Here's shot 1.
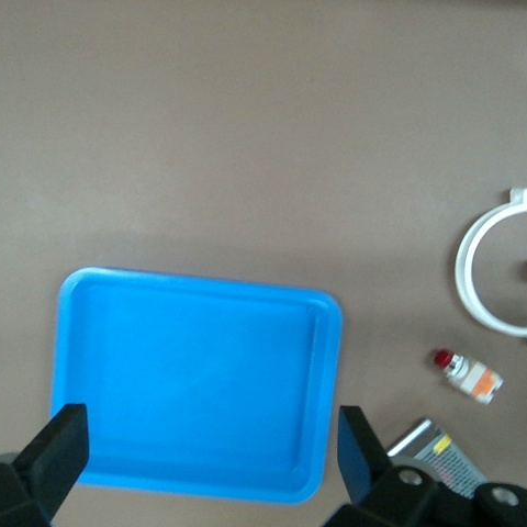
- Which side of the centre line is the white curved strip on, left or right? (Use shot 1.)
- Right
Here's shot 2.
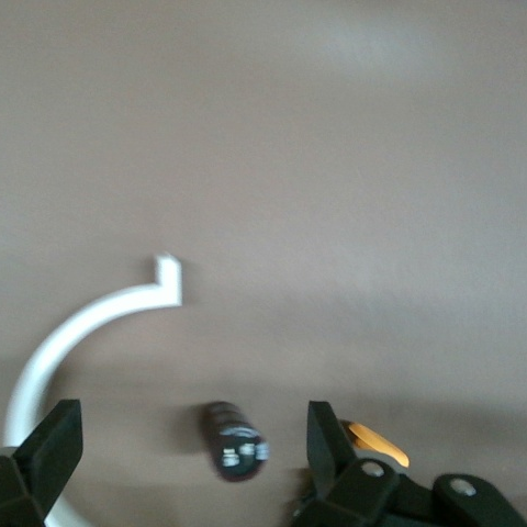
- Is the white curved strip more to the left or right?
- Left
